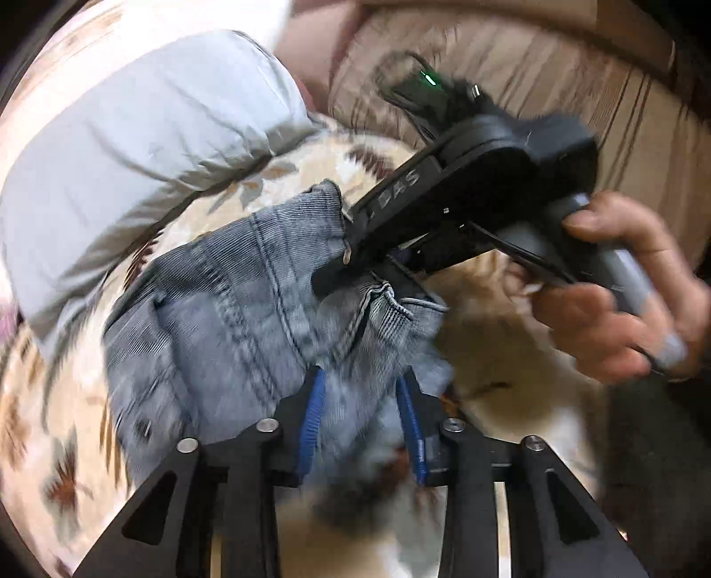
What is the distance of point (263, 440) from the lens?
6.2 cm

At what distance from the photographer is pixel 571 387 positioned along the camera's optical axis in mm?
146

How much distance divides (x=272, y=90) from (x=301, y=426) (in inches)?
16.01

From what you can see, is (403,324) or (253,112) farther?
(253,112)

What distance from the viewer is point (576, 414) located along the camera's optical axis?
0.133 meters

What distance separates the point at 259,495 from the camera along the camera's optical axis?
4.5 cm

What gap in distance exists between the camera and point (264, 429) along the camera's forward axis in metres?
0.067

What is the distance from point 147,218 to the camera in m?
0.250

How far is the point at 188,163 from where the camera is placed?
25.3 centimetres

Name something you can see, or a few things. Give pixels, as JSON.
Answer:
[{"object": "striped cushion", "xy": [577, 89]}, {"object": "light grey pillow", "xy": [133, 134]}]

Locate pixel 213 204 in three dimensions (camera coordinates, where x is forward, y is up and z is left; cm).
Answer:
(32.2, 13.1, 19.3)

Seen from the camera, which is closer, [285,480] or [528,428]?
[285,480]

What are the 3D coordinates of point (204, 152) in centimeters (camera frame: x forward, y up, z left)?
(26.0, 17.9, 18.1)

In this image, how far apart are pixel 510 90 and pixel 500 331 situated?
0.372 m

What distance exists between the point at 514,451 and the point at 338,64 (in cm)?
74.7

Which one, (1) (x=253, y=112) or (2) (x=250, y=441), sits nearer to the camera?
(2) (x=250, y=441)

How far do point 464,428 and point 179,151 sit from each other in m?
0.366

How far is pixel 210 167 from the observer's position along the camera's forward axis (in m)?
0.270
